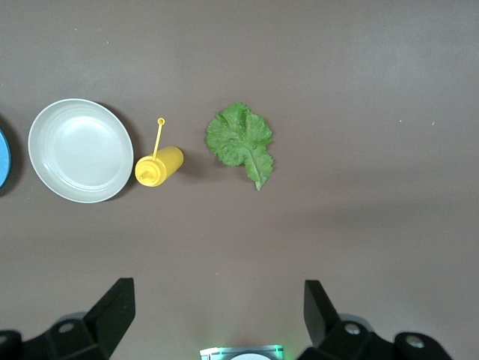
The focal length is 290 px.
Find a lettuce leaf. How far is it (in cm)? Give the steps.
Pixel: (238, 134)
Endpoints: (214, 118), (273, 163)
Size in pixels = √((273 − 214)² + (163 − 118)²) = 74 px
Actual size ≈ 14.3 cm
Depth = focal length × actual size ÷ size in pixels = 290 × 14.3 ÷ 74 = 56.0 cm
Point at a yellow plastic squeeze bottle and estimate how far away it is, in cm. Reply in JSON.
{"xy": [153, 168], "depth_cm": 42.5}
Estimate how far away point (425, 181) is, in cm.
58.9
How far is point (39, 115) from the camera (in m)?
0.53
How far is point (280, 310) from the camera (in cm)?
66.0
